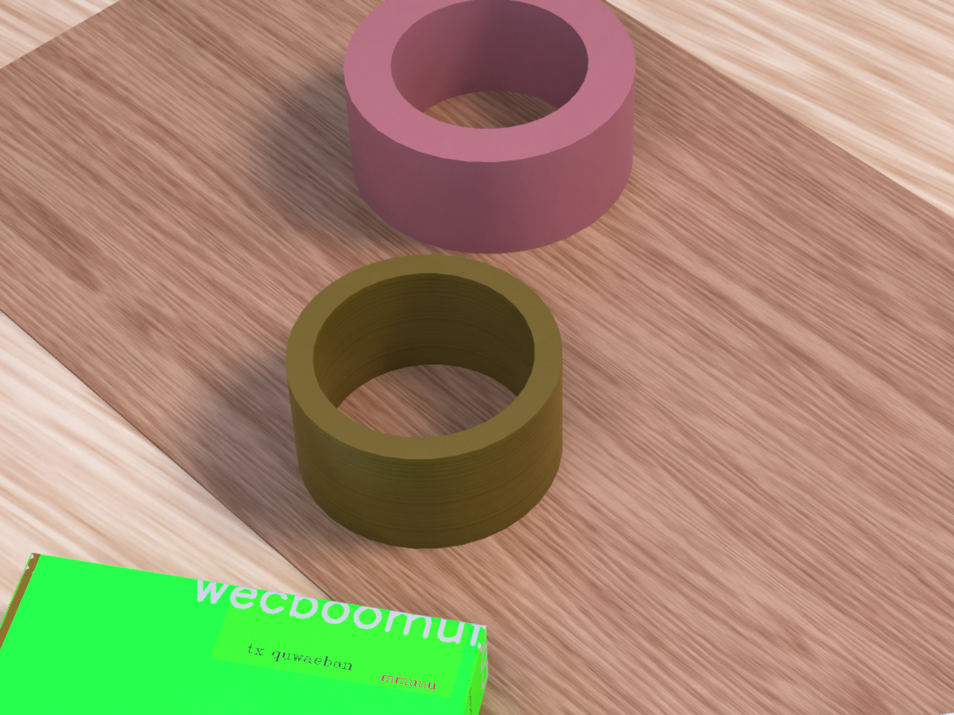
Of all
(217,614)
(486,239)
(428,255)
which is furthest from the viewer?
(486,239)

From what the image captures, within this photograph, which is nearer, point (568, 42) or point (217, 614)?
point (217, 614)

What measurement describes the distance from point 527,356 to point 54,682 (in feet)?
0.662

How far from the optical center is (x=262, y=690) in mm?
745

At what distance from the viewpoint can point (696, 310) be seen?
2.920 ft

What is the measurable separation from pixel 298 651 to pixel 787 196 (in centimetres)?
29.4

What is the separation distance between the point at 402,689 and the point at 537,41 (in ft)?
1.025

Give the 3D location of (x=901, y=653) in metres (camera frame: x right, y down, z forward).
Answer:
(0.139, 0.097, 0.783)

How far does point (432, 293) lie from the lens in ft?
2.779

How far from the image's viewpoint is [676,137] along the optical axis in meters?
0.954

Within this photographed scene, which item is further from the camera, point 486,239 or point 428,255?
point 486,239

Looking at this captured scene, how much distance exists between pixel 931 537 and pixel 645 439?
4.17 inches

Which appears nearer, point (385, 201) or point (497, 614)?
point (497, 614)

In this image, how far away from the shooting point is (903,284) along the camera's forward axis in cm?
89.6

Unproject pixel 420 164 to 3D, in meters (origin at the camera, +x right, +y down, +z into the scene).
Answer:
(-0.021, -0.072, 0.887)

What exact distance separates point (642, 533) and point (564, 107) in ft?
0.571

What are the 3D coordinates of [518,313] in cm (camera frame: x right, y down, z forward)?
(1.4, -1.5, 82.8)

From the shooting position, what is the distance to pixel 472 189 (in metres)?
0.888

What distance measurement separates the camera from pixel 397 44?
925 millimetres

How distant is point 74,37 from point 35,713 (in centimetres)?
36.3

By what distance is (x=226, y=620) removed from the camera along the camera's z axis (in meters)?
0.763

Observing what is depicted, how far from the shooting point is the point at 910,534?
2.679ft

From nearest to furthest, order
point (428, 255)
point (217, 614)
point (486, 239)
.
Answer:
point (217, 614) < point (428, 255) < point (486, 239)
